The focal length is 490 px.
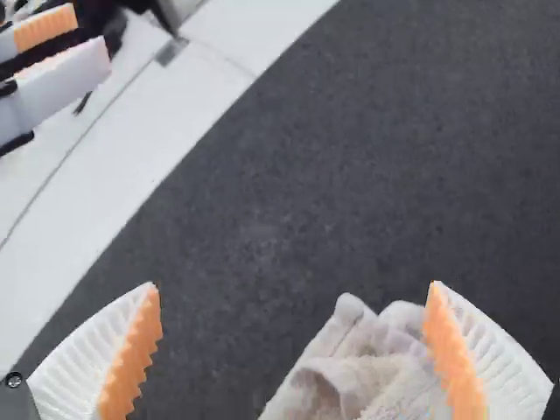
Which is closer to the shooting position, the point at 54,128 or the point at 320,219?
the point at 320,219

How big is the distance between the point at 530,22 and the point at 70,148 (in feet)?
1.638

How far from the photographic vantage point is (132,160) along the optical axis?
0.443 metres

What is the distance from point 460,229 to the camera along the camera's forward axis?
267mm

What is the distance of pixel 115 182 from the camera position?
0.440 metres

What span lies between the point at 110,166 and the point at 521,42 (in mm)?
400

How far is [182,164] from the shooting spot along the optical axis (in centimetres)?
41.9

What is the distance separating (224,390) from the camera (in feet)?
0.964

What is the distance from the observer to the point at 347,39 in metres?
0.396

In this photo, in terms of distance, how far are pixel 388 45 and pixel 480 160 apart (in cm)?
14.7

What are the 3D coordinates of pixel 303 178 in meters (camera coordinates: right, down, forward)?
(0.012, -0.030, 0.344)

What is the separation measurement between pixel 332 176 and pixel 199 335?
145mm

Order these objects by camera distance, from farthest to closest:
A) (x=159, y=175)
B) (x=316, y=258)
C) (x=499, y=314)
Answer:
(x=159, y=175)
(x=316, y=258)
(x=499, y=314)

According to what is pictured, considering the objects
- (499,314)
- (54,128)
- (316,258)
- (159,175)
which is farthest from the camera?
(54,128)

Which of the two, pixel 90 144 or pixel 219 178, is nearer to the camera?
pixel 219 178

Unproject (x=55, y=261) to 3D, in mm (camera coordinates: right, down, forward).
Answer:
(-233, 41, 434)

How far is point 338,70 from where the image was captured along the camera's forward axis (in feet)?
1.253

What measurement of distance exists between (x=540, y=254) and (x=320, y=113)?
0.668 ft

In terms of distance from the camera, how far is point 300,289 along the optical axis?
304 millimetres

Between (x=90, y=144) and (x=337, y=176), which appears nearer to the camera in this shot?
(x=337, y=176)

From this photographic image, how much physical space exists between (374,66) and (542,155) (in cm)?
16.3

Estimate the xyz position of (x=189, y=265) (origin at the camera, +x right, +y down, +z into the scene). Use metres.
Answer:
(-0.074, 0.034, 0.360)

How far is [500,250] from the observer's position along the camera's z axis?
24.7 centimetres
